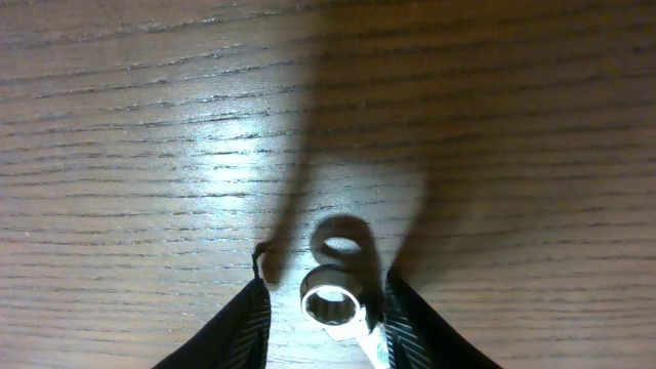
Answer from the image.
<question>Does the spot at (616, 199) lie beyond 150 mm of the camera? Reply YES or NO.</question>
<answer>NO</answer>
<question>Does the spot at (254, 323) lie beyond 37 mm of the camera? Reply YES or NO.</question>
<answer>YES</answer>
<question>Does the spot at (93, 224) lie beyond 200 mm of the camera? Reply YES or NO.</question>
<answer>NO</answer>
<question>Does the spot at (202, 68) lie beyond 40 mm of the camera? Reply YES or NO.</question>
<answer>YES</answer>
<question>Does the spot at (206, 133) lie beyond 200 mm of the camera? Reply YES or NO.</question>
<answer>NO</answer>
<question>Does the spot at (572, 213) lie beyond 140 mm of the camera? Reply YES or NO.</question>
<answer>NO</answer>
